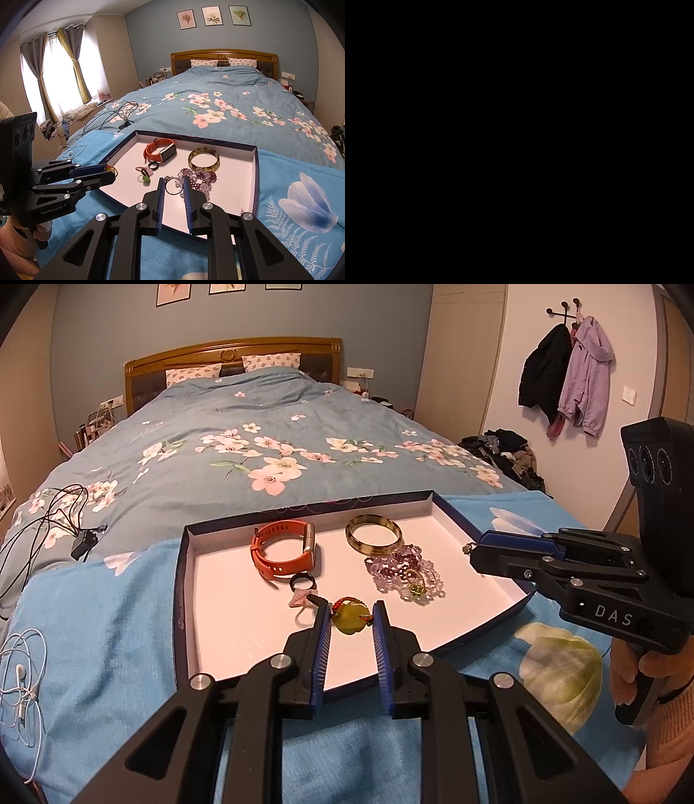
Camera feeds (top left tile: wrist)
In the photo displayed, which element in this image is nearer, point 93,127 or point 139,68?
point 93,127

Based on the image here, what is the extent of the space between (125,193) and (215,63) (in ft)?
6.814

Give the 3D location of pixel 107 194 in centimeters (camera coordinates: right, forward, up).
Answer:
(-10.8, 18.8, -7.4)

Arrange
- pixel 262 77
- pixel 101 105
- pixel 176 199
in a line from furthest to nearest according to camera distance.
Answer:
pixel 101 105 > pixel 262 77 > pixel 176 199

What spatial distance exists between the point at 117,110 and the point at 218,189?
0.960 m

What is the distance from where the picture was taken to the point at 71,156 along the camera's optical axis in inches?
14.14

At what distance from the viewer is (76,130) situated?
1.716 m

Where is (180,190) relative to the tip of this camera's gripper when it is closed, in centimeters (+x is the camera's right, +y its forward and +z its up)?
(1.0, 8.3, -3.2)

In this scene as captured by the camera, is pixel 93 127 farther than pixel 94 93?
No

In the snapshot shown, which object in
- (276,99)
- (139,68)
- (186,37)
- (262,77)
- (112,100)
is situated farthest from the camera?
(139,68)

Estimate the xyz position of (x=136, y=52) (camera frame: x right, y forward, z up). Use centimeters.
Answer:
(-78.5, 221.4, 209.1)

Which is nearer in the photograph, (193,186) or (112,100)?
(193,186)

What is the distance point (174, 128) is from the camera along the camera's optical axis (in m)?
0.504

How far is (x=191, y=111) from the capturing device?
21.83 inches

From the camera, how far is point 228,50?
1.464 m

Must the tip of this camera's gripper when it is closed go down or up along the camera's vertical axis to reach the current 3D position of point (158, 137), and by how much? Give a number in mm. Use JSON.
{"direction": "up", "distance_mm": 65}

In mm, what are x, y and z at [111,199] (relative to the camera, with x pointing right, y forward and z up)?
(-104, 194, -84)

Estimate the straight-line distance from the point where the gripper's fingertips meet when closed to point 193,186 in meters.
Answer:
0.087

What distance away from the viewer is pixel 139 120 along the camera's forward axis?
0.631 m

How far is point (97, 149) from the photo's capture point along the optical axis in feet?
1.170

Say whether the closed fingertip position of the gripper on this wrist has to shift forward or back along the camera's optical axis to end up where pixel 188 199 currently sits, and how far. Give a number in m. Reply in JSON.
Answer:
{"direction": "back", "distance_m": 0.040}

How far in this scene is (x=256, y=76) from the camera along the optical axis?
3.965ft

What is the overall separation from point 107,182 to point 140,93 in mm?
1249

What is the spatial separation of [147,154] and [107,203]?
0.432 ft

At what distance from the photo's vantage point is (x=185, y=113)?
54.3 centimetres

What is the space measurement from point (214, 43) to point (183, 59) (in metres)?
0.628

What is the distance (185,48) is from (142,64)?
3.409 feet
